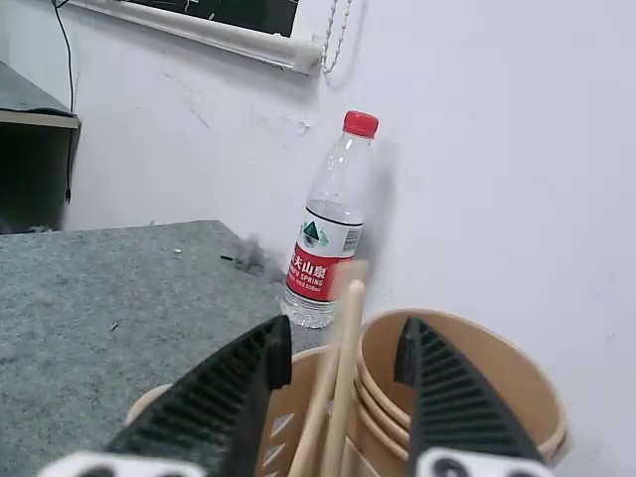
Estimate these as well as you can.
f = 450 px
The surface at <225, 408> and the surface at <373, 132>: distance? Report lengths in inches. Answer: Approx. 13.7 in.
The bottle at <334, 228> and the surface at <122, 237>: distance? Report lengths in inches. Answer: Approx. 10.7 in.
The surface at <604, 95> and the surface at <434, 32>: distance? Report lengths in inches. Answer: Approx. 5.9 in.
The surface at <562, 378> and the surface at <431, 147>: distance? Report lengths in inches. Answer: Approx. 8.6 in.
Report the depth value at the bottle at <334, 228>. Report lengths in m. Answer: Approx. 0.419 m.
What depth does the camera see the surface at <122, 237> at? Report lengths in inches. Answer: Approx. 21.1 in.
